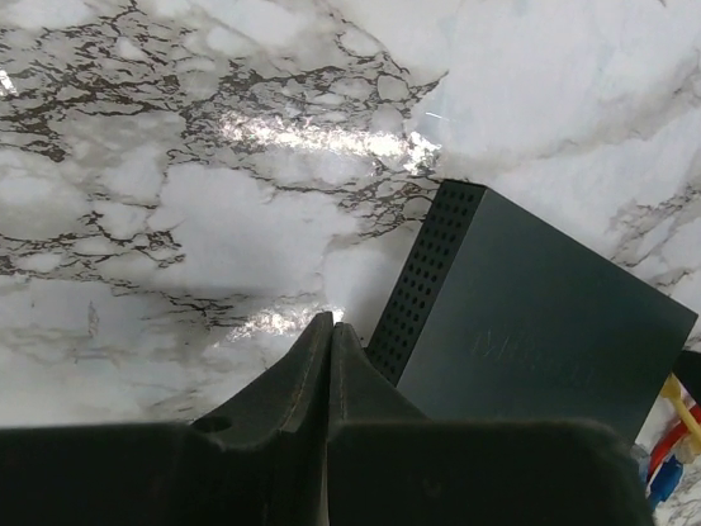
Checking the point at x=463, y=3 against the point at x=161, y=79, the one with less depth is the point at x=161, y=79.
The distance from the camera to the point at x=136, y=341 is 15.2 centimeters.
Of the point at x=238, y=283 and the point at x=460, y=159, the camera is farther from the point at x=460, y=159.
